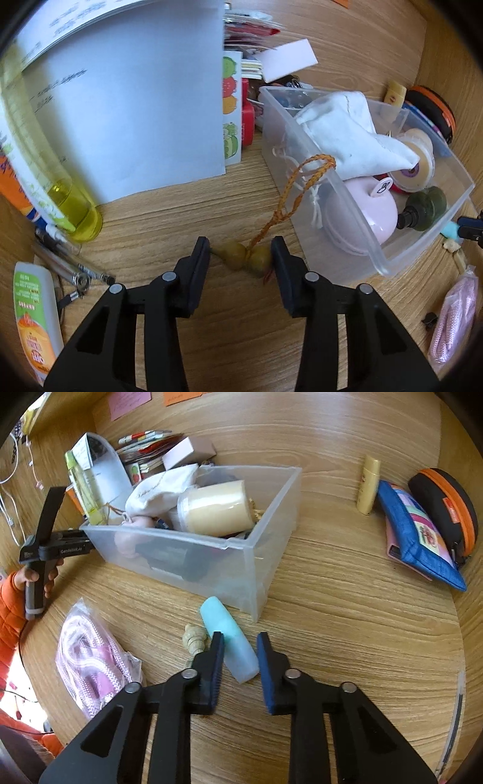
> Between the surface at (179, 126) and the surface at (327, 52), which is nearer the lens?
surface at (179, 126)
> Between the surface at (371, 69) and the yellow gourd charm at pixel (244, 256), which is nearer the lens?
yellow gourd charm at pixel (244, 256)
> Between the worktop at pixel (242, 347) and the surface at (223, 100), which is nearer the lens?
worktop at pixel (242, 347)
